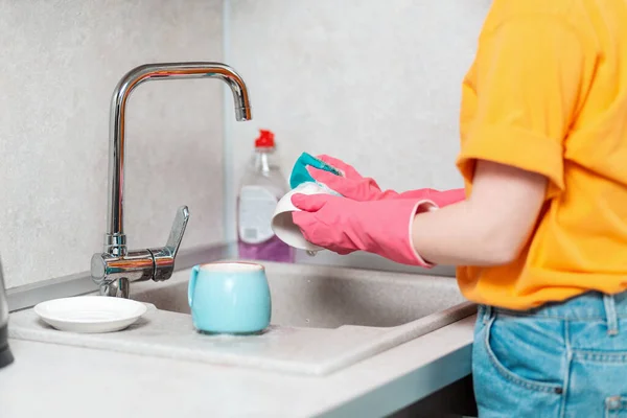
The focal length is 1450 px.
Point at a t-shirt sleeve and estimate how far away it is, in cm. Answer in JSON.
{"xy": [524, 96], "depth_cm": 181.1}
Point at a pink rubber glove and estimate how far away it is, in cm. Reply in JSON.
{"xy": [372, 189], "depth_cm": 226.5}
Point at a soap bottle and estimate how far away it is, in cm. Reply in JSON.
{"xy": [261, 205], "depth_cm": 267.4}
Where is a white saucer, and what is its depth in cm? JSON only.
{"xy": [90, 314], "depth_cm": 213.0}
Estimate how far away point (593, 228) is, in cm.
190.4
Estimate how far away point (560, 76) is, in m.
1.814
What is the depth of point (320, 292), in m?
2.575
